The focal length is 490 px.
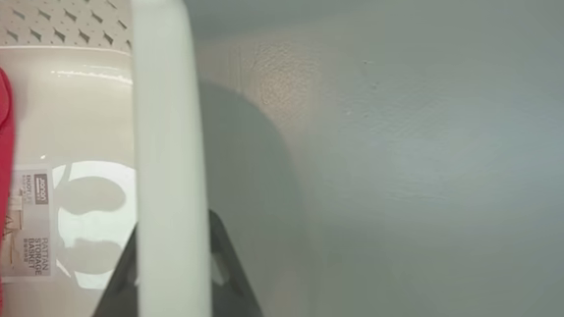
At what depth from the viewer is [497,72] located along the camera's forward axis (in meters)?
0.26

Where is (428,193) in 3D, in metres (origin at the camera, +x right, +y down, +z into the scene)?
(0.068, 0.017, 0.240)

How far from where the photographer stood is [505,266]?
24.0 cm

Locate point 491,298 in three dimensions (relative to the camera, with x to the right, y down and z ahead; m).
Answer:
(0.097, 0.066, 0.238)

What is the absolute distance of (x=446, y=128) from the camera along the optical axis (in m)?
0.25

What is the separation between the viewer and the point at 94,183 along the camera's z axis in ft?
0.71

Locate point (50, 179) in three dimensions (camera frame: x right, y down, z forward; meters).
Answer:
(-0.110, 0.009, 0.216)

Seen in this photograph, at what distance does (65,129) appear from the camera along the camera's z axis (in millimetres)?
219

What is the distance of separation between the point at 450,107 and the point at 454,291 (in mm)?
88

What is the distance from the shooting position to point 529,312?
237 millimetres

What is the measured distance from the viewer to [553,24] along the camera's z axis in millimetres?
262

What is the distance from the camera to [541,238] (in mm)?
242

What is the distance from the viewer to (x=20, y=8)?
18.8 cm

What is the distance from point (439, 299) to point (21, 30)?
0.735 ft
